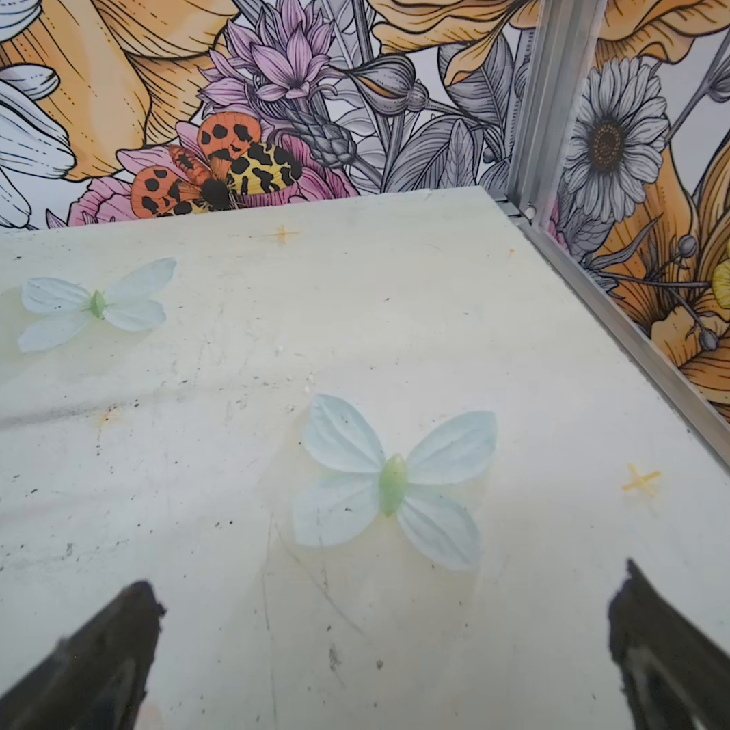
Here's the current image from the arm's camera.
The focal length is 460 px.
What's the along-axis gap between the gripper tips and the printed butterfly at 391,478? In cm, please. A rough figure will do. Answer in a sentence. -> The gripper's remaining advance to be level with the printed butterfly at 391,478 is 11 centimetres.
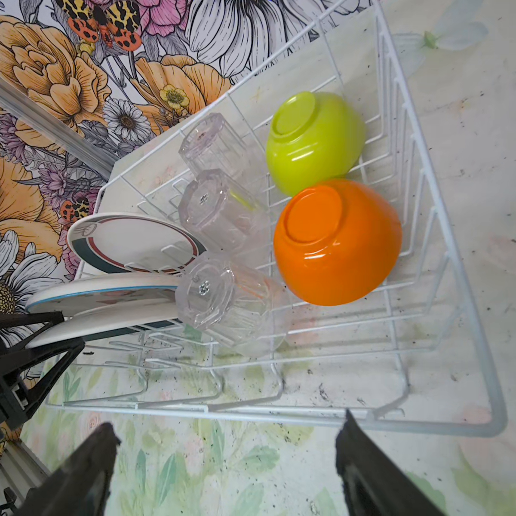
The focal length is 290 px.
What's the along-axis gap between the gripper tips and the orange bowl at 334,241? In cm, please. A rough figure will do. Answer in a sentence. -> The gripper's remaining advance to be level with the orange bowl at 334,241 is 15 centimetres.
